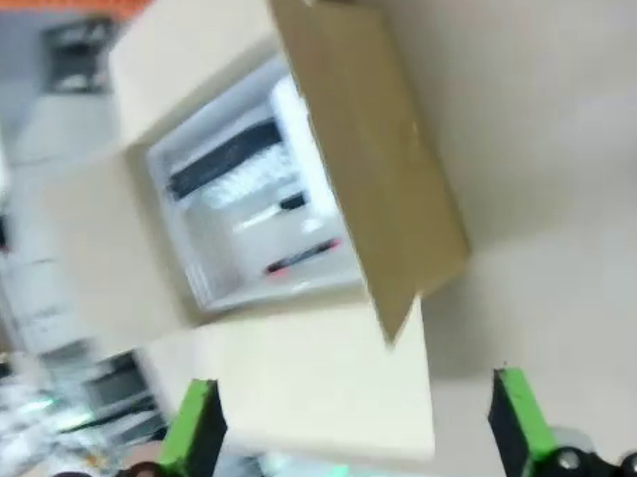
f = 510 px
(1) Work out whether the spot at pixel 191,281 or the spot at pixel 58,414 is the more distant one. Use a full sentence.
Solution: Between the spot at pixel 191,281 and the spot at pixel 58,414, the greater distance from the camera belongs to the spot at pixel 58,414.
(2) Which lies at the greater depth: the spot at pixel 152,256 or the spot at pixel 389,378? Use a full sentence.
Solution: Checking the spot at pixel 152,256 against the spot at pixel 389,378, the farther from the camera turns out to be the spot at pixel 152,256.
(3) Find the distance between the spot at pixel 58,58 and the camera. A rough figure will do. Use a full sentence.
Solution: From the viewpoint of this photo, the spot at pixel 58,58 is 1.93 m away.
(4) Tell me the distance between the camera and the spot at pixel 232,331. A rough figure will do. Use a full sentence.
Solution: The range from the camera to the spot at pixel 232,331 is 0.56 m.
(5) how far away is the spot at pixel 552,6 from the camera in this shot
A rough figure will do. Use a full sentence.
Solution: The distance from the camera to the spot at pixel 552,6 is 0.34 m.
